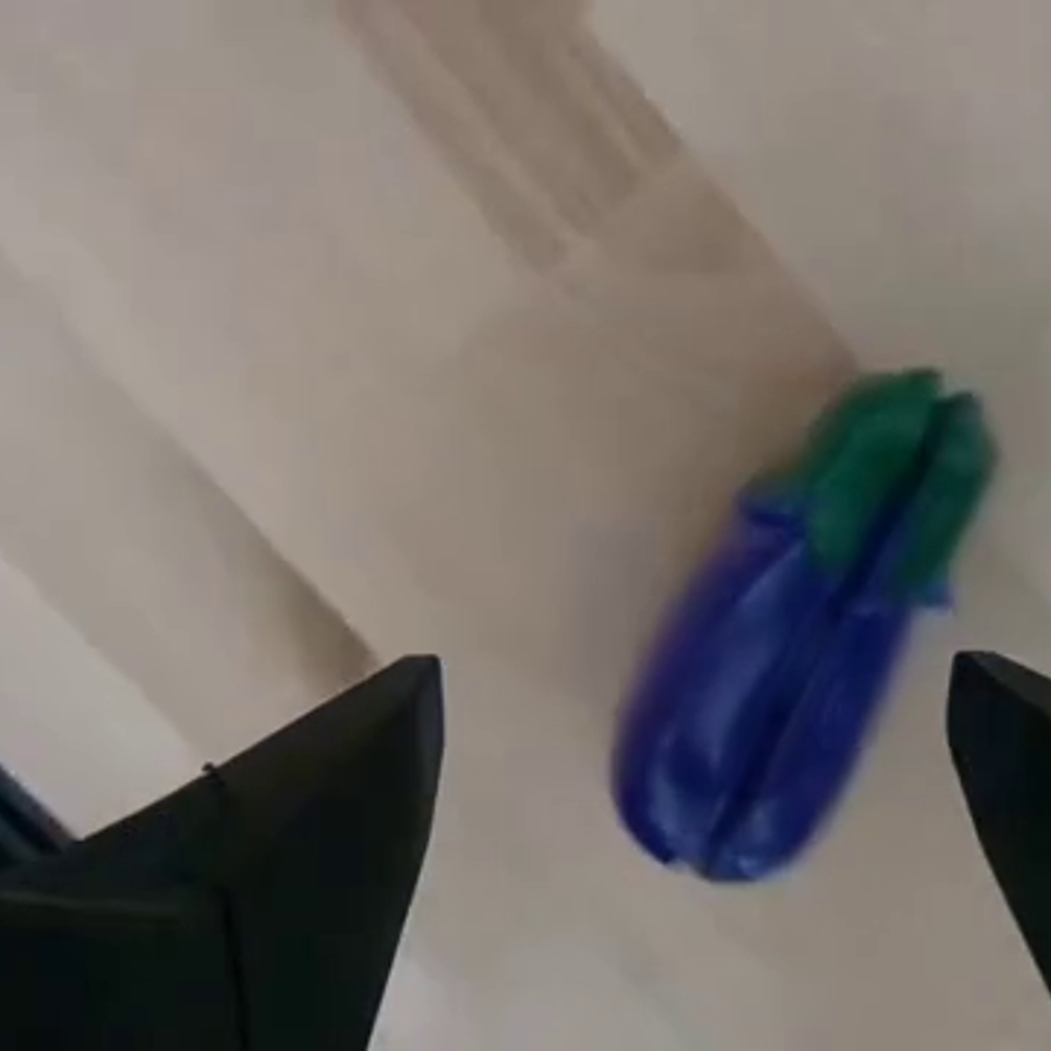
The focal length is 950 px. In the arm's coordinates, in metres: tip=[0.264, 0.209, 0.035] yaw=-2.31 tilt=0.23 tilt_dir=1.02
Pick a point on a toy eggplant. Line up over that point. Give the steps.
Toy eggplant: pixel (769, 661)
Where the gripper would land: (708, 638)
Gap right in the picture ~ 0.008 m
Gap up in the picture ~ -0.002 m
Picture right, in the arm's axes = (cos(yaw), sin(yaw)) = (cos(-2.31), sin(-2.31)) = (-0.674, -0.739)
Picture up, in the arm's axes = (-sin(yaw), cos(yaw)) = (0.739, -0.674)
Move = gap right * picture right + gap up * picture up = 0.008 * (-0.674, -0.739) + (-0.002) * (0.739, -0.674) = (-0.007, -0.005) m
New position = tip + move = (0.264, 0.209) + (-0.007, -0.005) = (0.257, 0.204) m
Distance to move = sqrt((-0.007)**2 + (-0.005)**2) = 0.009 m
Already lined up (within 0.02 m)? 0.009 < 0.02, so yes
